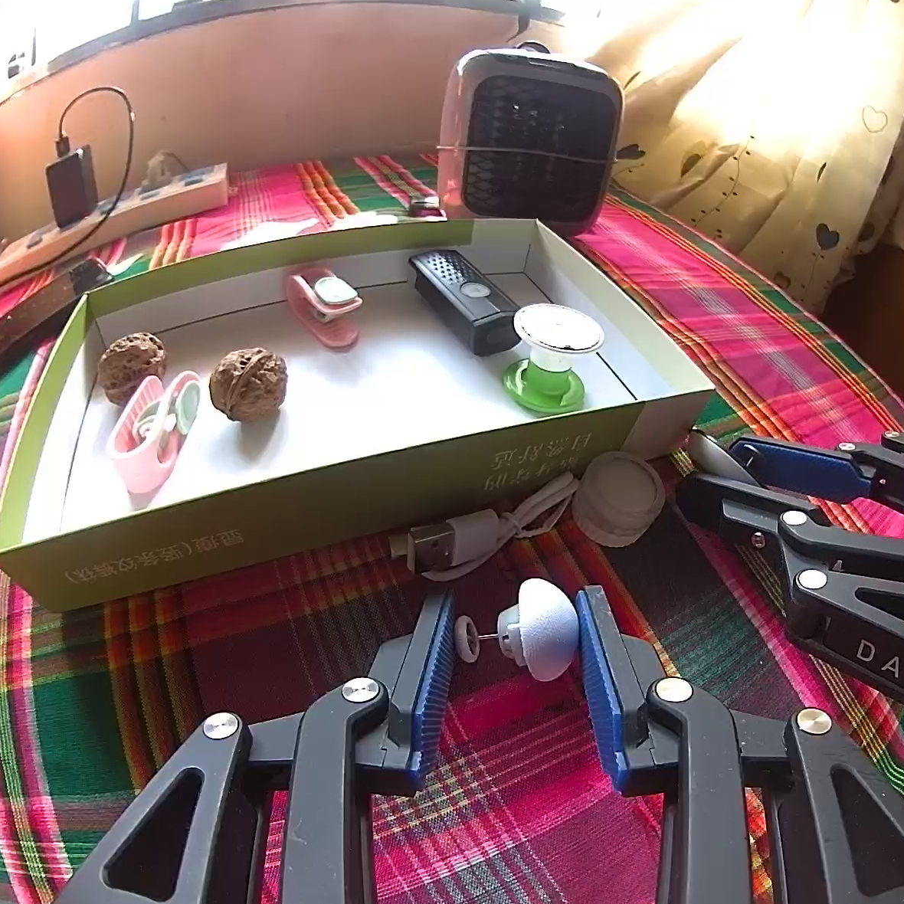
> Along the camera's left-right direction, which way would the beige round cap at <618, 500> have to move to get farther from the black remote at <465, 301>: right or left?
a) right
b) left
a) right
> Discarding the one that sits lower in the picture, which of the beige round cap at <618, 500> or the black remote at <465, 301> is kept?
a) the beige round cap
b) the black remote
b) the black remote
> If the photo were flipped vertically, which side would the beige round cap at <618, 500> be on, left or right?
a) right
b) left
a) right
